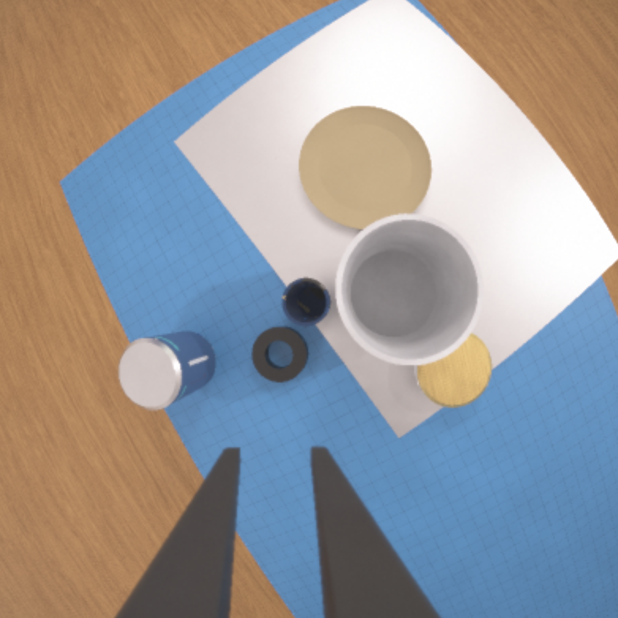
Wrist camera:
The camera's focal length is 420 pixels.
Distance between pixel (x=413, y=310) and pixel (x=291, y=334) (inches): 5.5 inches
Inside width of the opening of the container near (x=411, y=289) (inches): 4.1 inches
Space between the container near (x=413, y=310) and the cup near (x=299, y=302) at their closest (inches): 0.5 inches
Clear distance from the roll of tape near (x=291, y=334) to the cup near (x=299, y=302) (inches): 0.6 inches
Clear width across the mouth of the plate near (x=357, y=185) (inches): 5.9 inches
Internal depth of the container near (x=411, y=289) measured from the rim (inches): 6.2 inches
